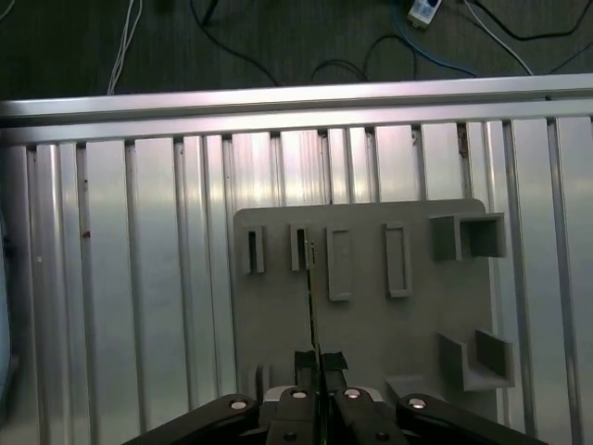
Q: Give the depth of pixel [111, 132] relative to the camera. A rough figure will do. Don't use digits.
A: Thirty centimetres
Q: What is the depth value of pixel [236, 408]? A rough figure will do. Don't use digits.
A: Ten centimetres
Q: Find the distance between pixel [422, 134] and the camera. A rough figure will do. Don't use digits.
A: Thirty-one centimetres
